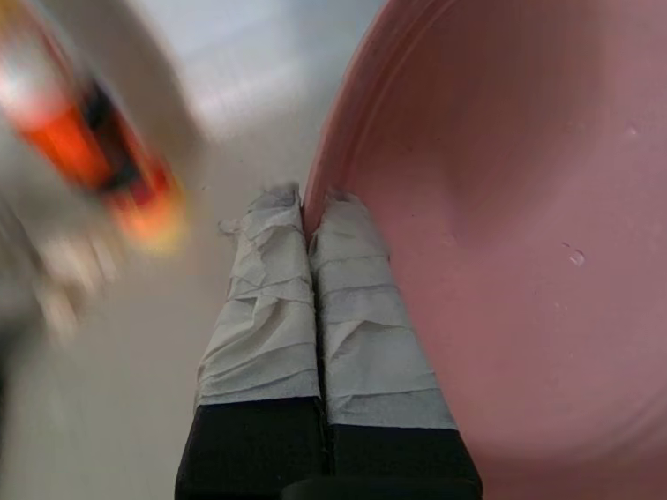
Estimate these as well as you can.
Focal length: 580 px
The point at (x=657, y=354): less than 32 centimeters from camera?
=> yes
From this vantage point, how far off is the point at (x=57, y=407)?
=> 39.9 centimeters
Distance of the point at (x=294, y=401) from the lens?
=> 8.3 centimeters
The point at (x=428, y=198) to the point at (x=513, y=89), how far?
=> 3.6 centimeters
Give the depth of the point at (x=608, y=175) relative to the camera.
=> 18.7 centimeters
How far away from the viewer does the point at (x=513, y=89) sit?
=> 16.0 centimeters
